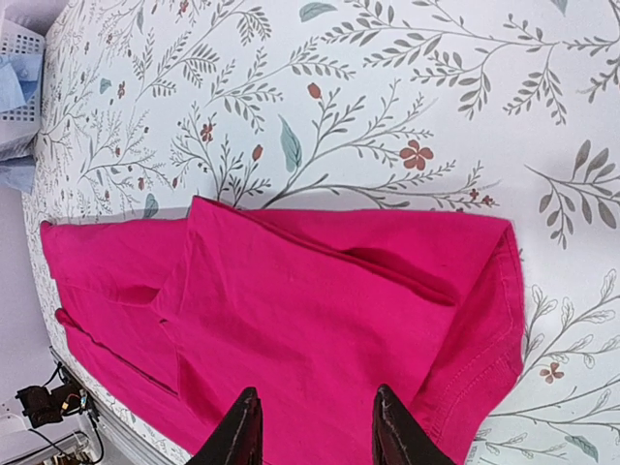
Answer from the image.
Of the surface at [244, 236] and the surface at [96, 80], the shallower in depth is the surface at [244, 236].
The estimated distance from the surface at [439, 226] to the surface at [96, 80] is 0.377 meters.
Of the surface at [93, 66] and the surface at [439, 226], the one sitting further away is the surface at [93, 66].
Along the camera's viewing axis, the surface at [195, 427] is 0.281 meters out.
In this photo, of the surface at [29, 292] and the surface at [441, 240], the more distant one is the surface at [29, 292].
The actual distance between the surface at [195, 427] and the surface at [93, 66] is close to 0.415 meters.
